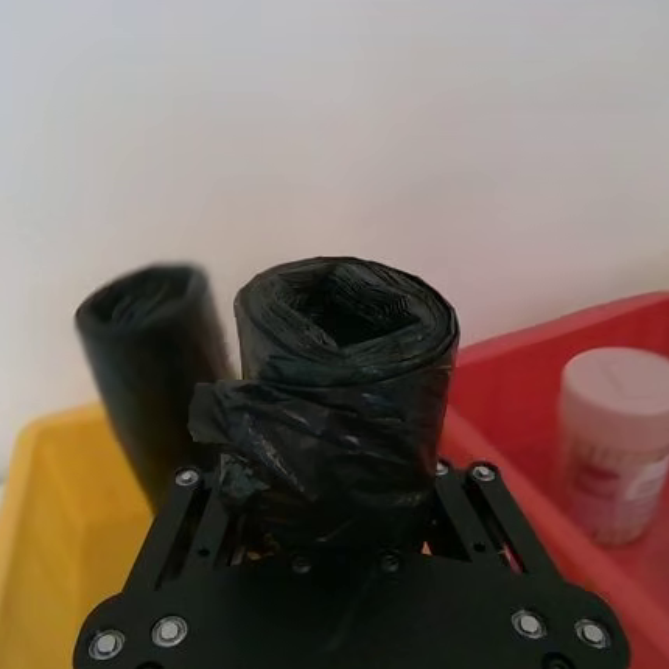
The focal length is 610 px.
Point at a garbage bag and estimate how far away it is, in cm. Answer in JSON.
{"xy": [150, 329], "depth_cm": 17.6}
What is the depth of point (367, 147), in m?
0.320
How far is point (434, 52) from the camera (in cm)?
31.3
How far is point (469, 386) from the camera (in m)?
0.328
